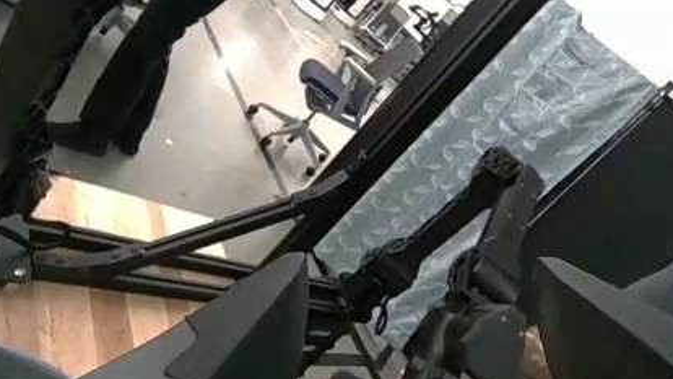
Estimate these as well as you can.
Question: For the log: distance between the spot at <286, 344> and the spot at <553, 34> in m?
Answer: From the spot at <286, 344> to the spot at <553, 34> it is 2.40 meters.

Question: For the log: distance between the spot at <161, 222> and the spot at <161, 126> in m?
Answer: From the spot at <161, 222> to the spot at <161, 126> it is 2.27 meters.

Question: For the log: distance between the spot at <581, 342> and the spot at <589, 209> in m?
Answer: From the spot at <581, 342> to the spot at <589, 209> it is 2.27 meters.

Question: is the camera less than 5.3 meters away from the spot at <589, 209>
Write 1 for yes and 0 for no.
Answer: 1

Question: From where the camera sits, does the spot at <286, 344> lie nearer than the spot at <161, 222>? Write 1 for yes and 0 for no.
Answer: 1

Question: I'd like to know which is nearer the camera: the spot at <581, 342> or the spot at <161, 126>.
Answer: Of the two, the spot at <581, 342> and the spot at <161, 126>, the one nearest the camera is the spot at <581, 342>.

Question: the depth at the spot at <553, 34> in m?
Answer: The estimated depth of the spot at <553, 34> from the camera is 2.18 meters.

